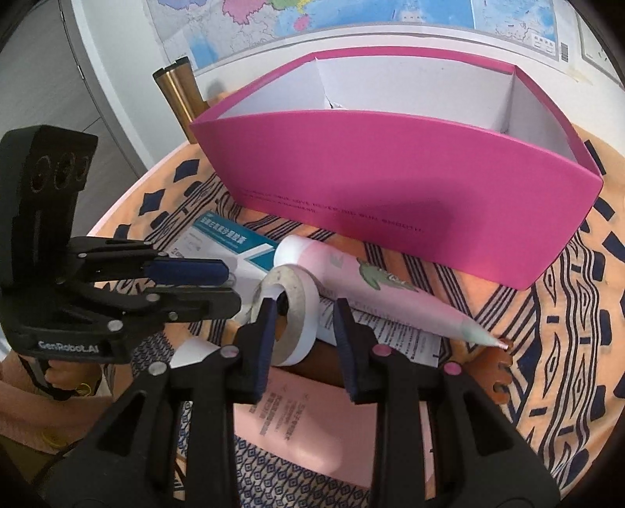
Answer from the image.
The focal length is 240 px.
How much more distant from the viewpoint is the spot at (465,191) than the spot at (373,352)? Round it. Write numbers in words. Two centimetres.
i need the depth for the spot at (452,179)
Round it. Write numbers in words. Ten centimetres.
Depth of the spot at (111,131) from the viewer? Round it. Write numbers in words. Ninety centimetres.
